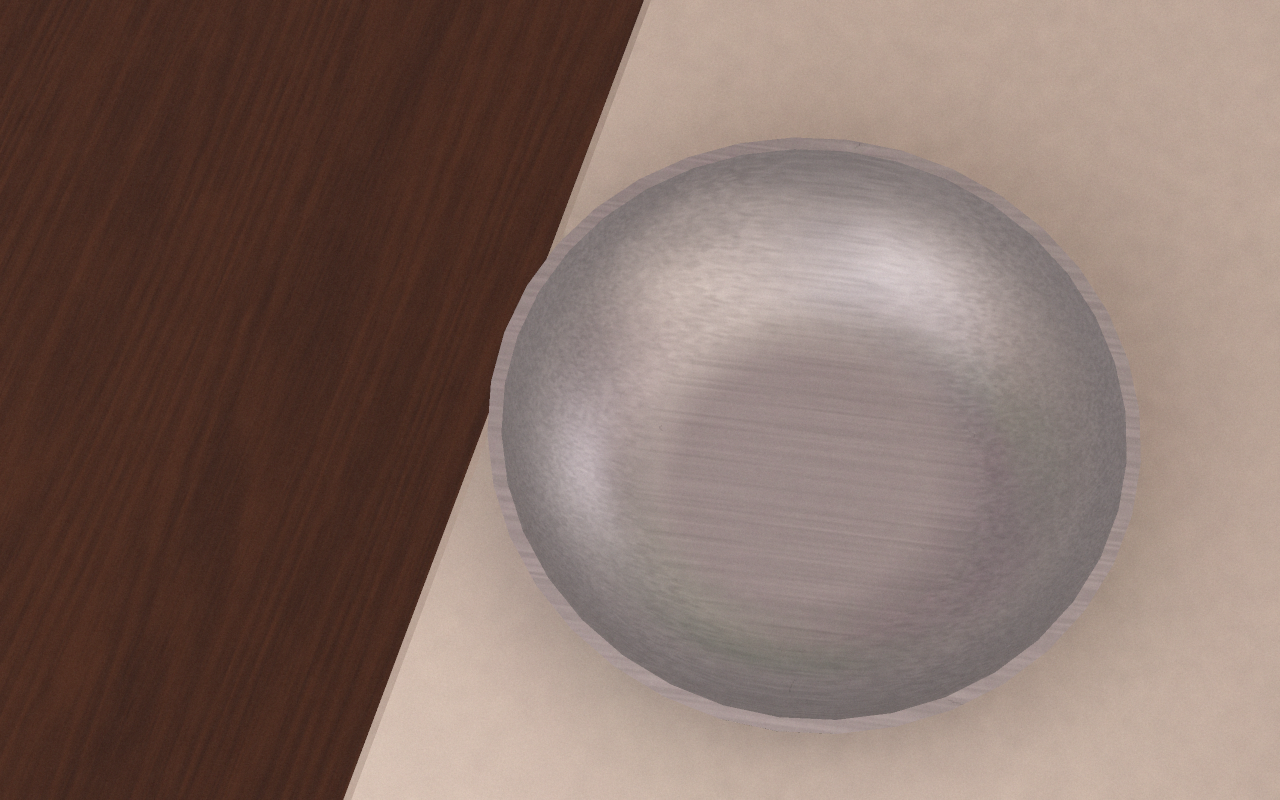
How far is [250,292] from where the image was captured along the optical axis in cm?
144.2

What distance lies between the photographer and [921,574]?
26.02 inches

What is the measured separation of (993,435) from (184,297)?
0.83 m

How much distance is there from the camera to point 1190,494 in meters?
0.67

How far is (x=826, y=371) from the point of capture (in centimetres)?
68.1

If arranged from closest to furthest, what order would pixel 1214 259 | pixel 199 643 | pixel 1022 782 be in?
pixel 1022 782
pixel 1214 259
pixel 199 643

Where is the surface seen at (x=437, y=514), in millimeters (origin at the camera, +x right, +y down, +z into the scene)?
(-94, 53, 1395)

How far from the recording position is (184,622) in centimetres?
137.2

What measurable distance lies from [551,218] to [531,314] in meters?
0.81

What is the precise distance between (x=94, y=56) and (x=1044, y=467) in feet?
3.04

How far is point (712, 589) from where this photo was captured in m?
0.66

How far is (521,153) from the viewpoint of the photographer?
4.842 feet

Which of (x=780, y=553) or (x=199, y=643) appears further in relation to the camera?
(x=199, y=643)

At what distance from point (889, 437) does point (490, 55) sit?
85.4 cm

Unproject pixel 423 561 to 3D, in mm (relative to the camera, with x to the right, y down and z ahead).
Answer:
(-99, 74, 1386)

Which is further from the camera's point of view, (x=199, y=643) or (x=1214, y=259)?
(x=199, y=643)

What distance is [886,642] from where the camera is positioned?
0.65 metres

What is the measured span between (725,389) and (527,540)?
0.236 ft

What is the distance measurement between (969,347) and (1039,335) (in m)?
0.02

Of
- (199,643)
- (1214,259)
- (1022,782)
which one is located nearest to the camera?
(1022,782)

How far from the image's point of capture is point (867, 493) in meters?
0.67

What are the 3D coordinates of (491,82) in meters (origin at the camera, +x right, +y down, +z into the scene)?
(-0.073, -0.157, 1.492)
